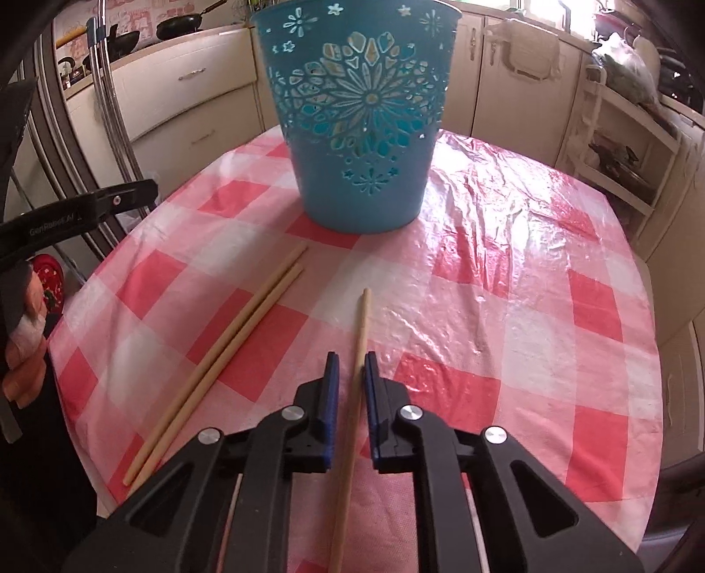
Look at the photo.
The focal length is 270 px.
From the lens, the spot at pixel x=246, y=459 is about 61 millimetres away.
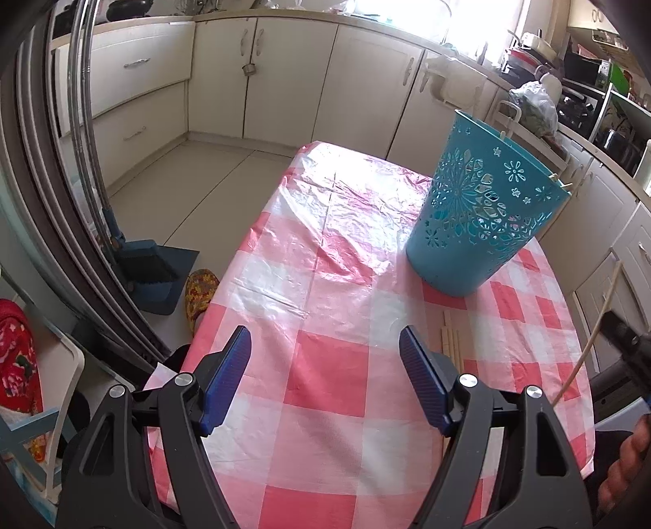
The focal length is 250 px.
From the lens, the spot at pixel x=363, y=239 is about 261 millimetres away.
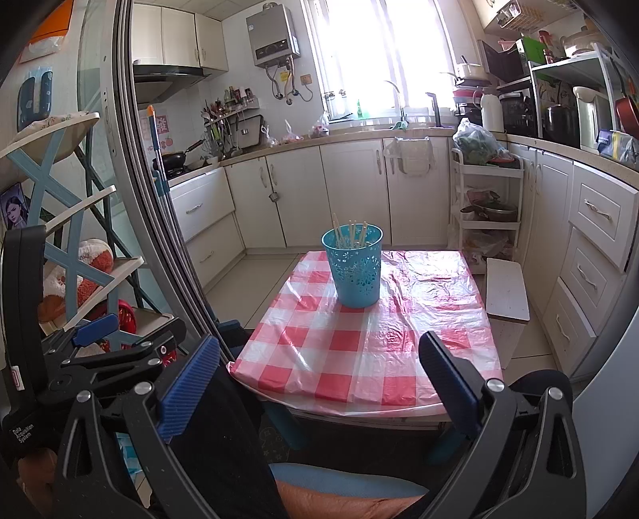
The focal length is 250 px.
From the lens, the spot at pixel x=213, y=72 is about 1474 millimetres away.
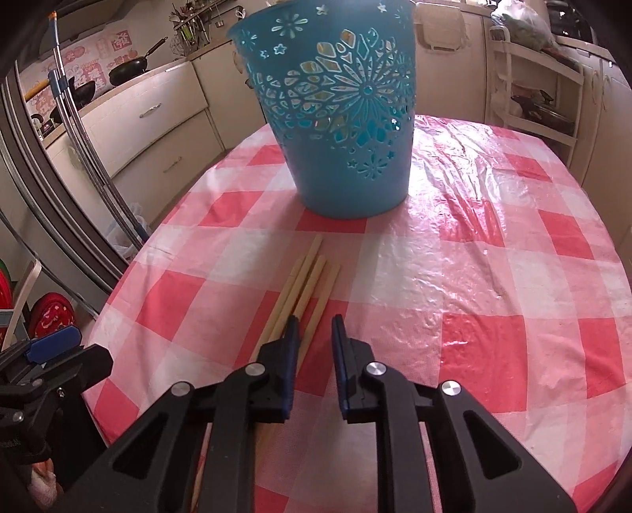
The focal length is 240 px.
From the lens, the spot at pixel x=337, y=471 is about 79 millimetres away.
